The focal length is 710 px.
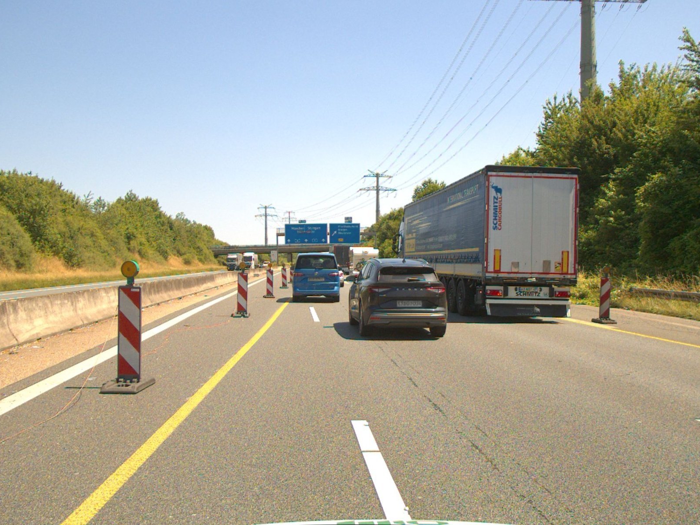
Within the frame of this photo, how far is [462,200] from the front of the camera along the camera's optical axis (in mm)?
21603

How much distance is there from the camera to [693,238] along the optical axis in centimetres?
2712

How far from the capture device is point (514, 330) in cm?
1616

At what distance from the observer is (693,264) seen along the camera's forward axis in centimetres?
2694

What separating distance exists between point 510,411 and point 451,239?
15883mm

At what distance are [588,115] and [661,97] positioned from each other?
613 cm

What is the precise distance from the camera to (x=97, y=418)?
266 inches

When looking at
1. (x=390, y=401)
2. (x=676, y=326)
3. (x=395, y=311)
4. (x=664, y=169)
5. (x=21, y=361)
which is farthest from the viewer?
(x=664, y=169)

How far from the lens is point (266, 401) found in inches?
305

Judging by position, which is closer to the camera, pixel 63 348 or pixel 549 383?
pixel 549 383

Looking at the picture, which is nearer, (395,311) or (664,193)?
(395,311)

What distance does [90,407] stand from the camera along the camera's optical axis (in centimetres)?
735

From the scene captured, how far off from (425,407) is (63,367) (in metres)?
5.54

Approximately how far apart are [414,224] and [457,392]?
70.5 ft

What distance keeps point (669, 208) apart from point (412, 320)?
1990cm

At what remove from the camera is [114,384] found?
8483 mm

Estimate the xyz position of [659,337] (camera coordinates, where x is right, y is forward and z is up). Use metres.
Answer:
(6.59, 15.01, -1.53)

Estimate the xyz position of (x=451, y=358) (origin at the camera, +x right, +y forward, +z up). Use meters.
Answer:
(1.61, 11.16, -1.46)

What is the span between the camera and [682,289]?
75.8 ft

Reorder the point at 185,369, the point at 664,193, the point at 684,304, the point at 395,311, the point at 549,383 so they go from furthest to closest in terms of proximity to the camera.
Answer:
the point at 664,193 → the point at 684,304 → the point at 395,311 → the point at 185,369 → the point at 549,383

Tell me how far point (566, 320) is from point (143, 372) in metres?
13.7

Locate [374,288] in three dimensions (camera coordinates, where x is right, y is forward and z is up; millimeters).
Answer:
(492, 14035, -486)

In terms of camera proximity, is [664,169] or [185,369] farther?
[664,169]
